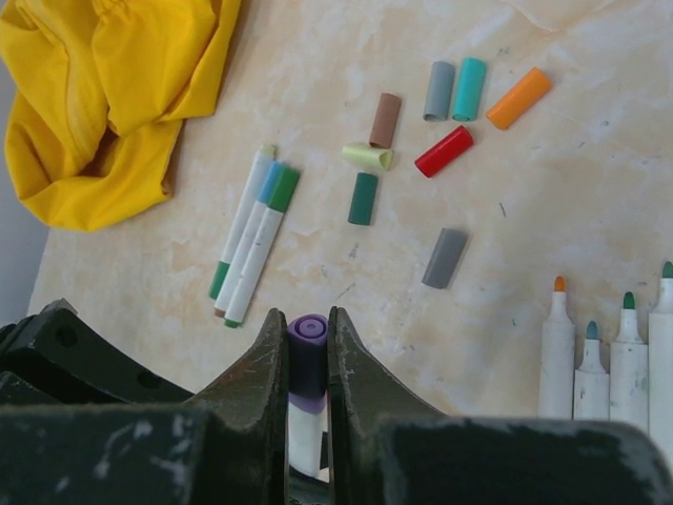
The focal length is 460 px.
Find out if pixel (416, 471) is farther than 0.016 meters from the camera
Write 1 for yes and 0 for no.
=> 1
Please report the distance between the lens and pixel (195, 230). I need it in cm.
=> 38.6 centimeters
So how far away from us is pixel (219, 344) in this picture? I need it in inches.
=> 13.6 inches
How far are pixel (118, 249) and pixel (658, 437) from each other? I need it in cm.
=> 46.7 centimeters
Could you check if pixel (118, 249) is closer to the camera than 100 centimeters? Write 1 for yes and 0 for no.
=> 1
